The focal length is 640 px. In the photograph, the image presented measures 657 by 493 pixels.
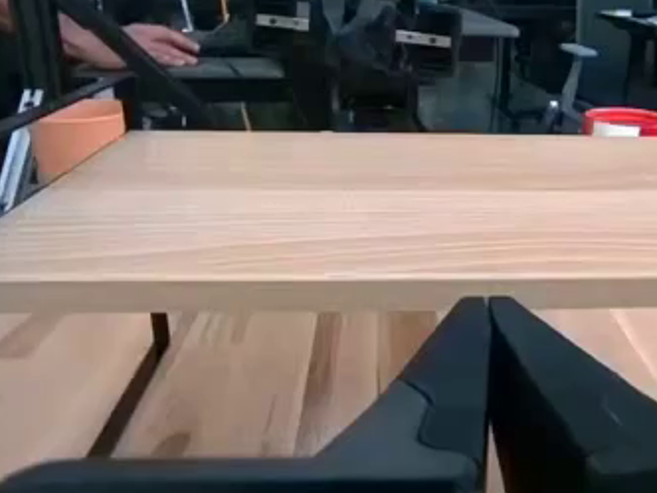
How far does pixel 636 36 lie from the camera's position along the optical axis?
2422 mm

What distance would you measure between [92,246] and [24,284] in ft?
0.086

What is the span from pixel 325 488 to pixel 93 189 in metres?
0.282

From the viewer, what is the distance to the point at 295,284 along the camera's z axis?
21.1cm

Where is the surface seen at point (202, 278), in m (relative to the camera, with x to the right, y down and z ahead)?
(-0.039, 0.010, 0.215)

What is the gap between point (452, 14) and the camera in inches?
21.83

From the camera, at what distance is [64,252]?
23.6 cm

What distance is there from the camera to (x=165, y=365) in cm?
43.2

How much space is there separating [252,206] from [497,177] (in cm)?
11.7

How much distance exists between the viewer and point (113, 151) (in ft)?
1.142

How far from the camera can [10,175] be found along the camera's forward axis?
69.6cm

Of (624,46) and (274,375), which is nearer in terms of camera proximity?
(274,375)

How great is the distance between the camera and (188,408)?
0.391 m

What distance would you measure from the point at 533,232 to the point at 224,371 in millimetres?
248

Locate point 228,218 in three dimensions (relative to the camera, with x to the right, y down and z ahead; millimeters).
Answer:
(-38, -11, 259)

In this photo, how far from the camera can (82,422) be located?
0.384 meters

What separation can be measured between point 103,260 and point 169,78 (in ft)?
1.826

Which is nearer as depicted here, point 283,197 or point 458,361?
point 458,361

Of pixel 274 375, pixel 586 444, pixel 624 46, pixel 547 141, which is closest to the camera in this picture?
pixel 586 444

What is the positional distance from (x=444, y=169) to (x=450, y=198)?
4.2cm

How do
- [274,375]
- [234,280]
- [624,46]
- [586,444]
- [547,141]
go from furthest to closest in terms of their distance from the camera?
1. [624,46]
2. [274,375]
3. [547,141]
4. [234,280]
5. [586,444]

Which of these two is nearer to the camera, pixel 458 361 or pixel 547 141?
pixel 458 361

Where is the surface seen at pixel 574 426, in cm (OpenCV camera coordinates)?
(2.4, 1.8, 6.1)
